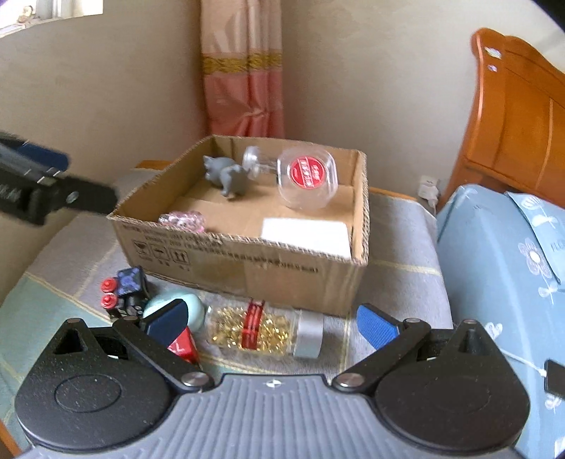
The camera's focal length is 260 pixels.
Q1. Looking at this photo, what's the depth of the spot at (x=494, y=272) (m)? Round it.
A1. 0.46m

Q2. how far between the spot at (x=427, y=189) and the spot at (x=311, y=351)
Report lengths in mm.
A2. 1028mm

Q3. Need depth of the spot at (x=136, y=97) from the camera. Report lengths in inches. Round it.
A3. 19in

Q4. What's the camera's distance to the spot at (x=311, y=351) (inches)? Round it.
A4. 7in

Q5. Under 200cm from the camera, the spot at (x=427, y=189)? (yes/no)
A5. Yes

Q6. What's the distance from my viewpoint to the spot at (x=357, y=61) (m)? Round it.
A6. 0.76m

